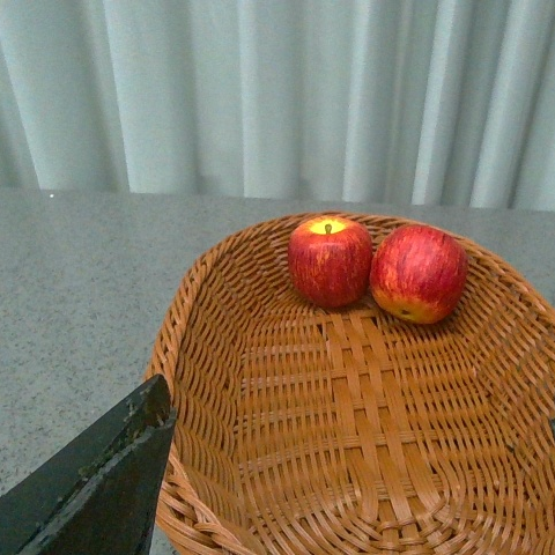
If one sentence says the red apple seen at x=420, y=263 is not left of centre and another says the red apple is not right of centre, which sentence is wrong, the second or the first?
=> the second
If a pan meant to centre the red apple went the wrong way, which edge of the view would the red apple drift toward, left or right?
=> right
